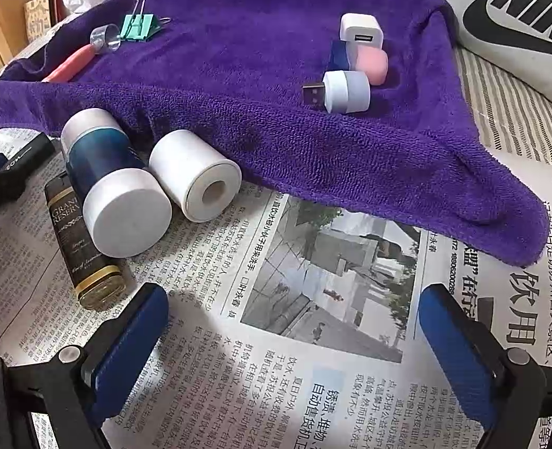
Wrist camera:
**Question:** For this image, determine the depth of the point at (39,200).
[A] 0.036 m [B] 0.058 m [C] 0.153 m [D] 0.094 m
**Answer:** C

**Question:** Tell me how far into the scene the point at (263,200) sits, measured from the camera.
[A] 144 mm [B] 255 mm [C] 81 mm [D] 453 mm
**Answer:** A

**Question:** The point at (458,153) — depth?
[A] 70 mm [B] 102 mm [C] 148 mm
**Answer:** B

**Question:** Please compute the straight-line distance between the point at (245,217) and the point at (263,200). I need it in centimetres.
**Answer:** 1.2 cm

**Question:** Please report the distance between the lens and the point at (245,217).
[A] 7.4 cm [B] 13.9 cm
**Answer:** B

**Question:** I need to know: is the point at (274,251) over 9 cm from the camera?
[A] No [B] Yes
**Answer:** B

